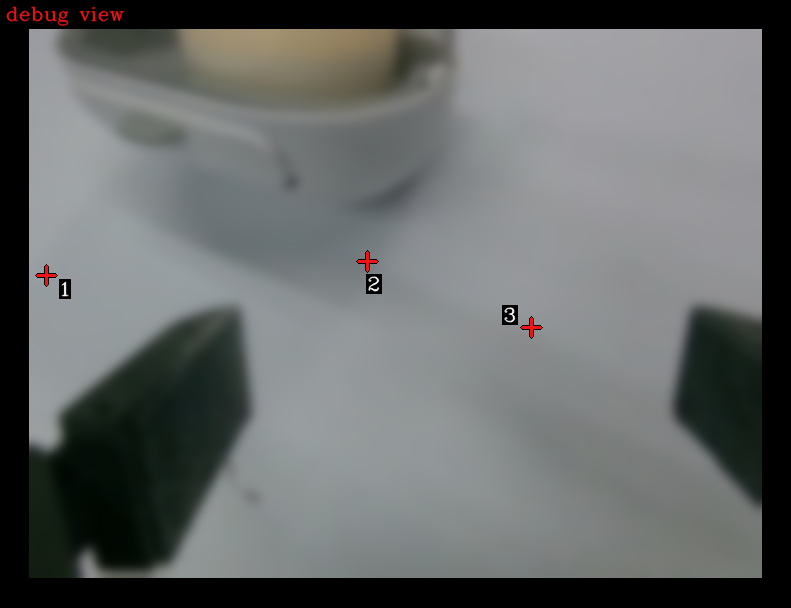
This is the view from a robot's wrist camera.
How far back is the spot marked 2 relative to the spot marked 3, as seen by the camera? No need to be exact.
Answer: Around 2 cm deeper.
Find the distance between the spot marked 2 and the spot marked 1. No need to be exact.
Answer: It comes to 13 cm.
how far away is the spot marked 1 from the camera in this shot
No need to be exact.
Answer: About 21 cm.
